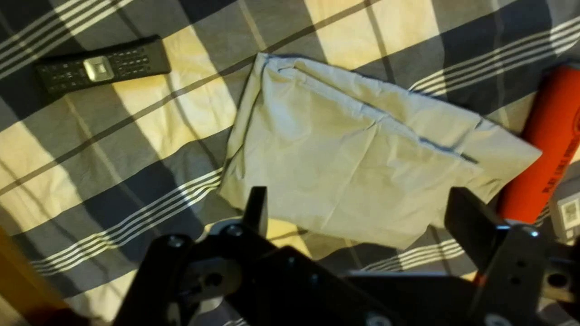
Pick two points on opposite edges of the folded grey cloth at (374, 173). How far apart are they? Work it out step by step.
Physical size ≈ 27.1 cm
Endpoints: (352, 241), (403, 89)
Apparent size = sqrt((403 - 352)^2 + (241 - 89)^2) = 160 px
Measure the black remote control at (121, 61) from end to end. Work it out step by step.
Physical size ≈ 19.4 cm
Endpoints: (40, 78), (166, 53)
Apparent size = sqrt((166 - 40)^2 + (78 - 53)^2) = 128 px
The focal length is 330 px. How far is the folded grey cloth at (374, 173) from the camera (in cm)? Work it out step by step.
Distance = focal length * physical size / apparent size = 330 * 27.1 / 160 = 55.9 cm
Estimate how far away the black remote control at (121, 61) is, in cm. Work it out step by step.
Distance = focal length * physical size / apparent size = 330 * 19.4 / 128 = 50.0 cm
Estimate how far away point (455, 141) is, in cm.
53.5
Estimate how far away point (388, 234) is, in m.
0.594
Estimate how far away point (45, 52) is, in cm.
48.8
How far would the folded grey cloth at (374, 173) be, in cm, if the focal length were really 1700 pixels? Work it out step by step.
Distance = focal length * physical size / apparent size = 1700 * 27.1 / 160 = 287.9 cm
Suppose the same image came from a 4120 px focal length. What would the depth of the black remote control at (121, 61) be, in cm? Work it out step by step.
Distance = focal length * physical size / apparent size = 4120 * 19.4 / 128 = 624.4 cm
